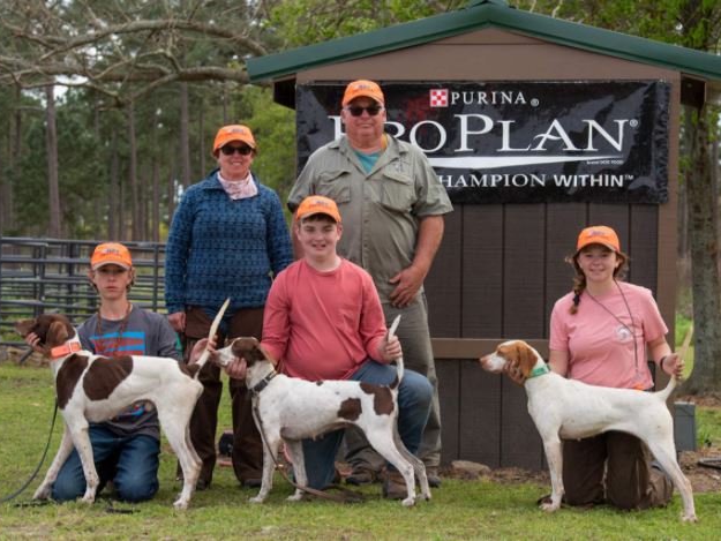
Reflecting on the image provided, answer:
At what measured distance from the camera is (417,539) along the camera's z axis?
4804mm

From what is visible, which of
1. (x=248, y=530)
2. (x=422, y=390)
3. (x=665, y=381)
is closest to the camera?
(x=248, y=530)

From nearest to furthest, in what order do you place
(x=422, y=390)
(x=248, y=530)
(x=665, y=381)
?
(x=248, y=530), (x=422, y=390), (x=665, y=381)

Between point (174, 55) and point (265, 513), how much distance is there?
1092cm

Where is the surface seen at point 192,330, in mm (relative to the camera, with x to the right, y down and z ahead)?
(-952, 339, 6226)

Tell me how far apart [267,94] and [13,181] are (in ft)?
49.8

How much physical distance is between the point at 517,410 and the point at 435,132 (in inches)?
74.6

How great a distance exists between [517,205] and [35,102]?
153 ft

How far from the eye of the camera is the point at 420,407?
5890mm

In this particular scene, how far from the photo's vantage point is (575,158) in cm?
710

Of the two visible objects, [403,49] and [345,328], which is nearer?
[345,328]

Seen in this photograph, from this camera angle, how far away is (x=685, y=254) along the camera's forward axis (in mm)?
39557

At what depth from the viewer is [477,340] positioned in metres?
7.13

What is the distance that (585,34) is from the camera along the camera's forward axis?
7042mm

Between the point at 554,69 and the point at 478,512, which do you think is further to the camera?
the point at 554,69

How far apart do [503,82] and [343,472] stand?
8.89ft

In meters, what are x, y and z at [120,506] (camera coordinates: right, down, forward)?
(-1.19, 1.17, 5.46)

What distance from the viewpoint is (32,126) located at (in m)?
45.6

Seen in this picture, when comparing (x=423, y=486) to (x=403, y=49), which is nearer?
(x=423, y=486)

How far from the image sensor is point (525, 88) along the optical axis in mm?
7157

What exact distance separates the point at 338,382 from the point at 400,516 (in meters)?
0.73

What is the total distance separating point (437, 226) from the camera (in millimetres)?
6389

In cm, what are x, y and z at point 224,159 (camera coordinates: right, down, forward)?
(-76, -62, 615)
